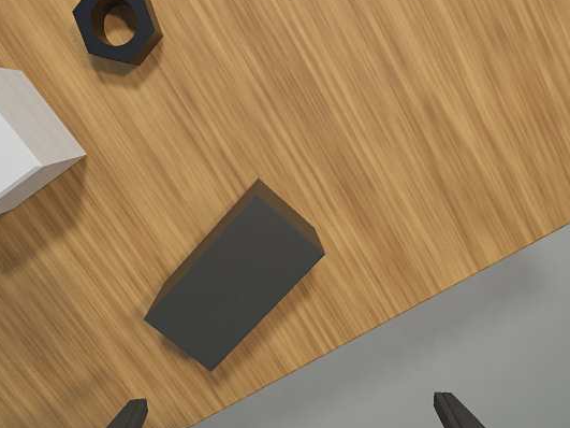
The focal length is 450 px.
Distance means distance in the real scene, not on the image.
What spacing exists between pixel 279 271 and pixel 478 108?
13.1 cm

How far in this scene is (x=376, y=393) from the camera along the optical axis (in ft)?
3.431

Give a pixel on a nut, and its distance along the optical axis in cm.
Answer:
(98, 12), 20.0 cm

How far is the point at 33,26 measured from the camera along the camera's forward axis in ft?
0.685

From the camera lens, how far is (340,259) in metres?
0.244

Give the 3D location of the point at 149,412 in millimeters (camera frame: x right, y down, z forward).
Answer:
(-79, 116, 260)

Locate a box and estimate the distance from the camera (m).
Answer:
(235, 276), 0.196 m

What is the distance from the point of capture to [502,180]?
237 mm

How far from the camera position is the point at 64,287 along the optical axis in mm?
240

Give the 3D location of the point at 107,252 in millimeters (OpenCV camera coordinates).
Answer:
(-95, 20, 237)

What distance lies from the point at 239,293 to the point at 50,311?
120 millimetres

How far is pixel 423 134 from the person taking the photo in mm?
230

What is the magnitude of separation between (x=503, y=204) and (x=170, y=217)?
0.177 metres

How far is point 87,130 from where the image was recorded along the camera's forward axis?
22.1cm

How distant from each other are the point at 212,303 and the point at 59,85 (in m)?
0.131

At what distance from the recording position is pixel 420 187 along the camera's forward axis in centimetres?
23.6
